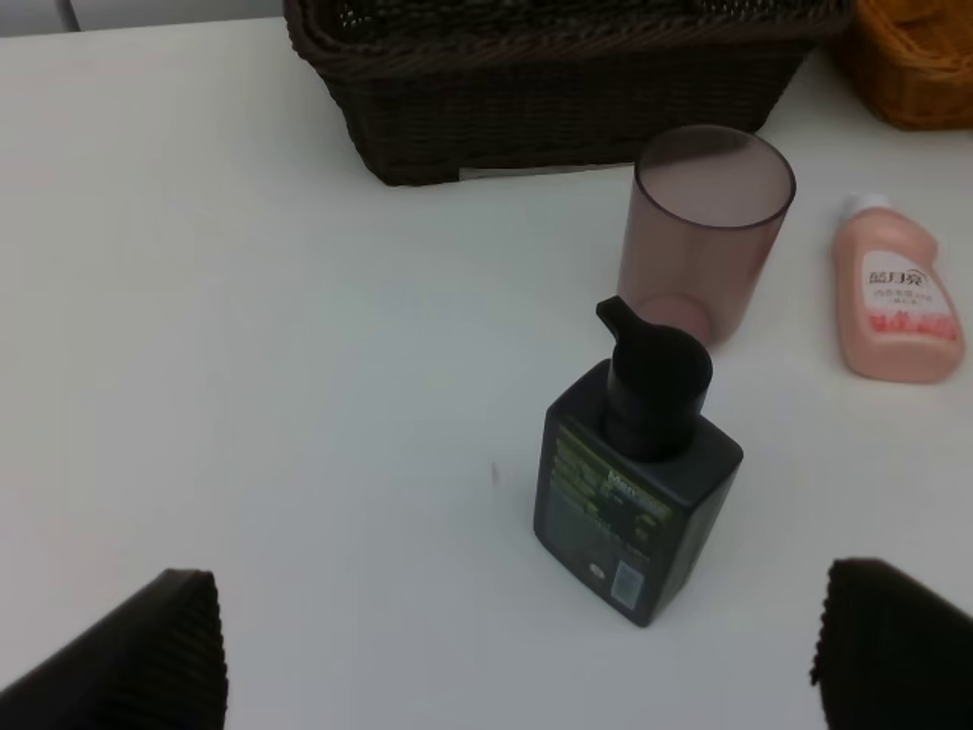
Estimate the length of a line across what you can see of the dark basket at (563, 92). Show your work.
Physical span ≈ 26.1 cm
Edges: (329, 92), (783, 92)
Span in the image = 783 - 329 = 454 px
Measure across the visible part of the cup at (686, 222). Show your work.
Physical span ≈ 6.8 cm
Edges: (631, 199), (766, 256)
Span in the image = sqrt((766 - 631)^2 + (256 - 199)^2) = 147 px
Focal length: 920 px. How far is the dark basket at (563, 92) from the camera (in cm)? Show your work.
Distance from the camera = focal length * physical span / span in the image = 920 * 26.1 / 454 = 52.9 cm
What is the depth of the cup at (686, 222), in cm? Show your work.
Distance from the camera = focal length * physical span / span in the image = 920 * 6.8 / 147 = 42.6 cm
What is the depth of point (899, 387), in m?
0.485
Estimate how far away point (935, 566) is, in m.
0.421
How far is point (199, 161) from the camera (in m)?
0.582
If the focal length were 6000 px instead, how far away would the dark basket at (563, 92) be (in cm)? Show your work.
Distance from the camera = focal length * physical span / span in the image = 6000 * 26.1 / 454 = 344.9 cm
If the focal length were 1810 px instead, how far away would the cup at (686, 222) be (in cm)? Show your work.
Distance from the camera = focal length * physical span / span in the image = 1810 * 6.8 / 147 = 83.7 cm
